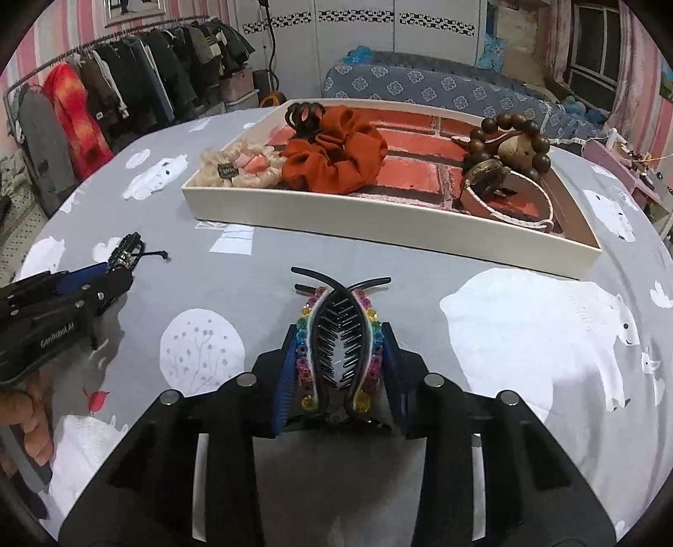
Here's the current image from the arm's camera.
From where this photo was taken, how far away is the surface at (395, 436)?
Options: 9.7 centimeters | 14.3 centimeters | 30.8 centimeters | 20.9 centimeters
9.7 centimeters
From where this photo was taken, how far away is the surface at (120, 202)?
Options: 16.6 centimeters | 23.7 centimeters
23.7 centimeters
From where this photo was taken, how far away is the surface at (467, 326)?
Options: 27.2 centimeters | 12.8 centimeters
12.8 centimeters
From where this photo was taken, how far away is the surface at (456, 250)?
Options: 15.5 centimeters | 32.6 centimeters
15.5 centimeters
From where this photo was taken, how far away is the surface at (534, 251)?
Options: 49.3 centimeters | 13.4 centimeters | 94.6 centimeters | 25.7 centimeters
13.4 centimeters
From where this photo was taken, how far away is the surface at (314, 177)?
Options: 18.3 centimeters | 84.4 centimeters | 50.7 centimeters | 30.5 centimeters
18.3 centimeters
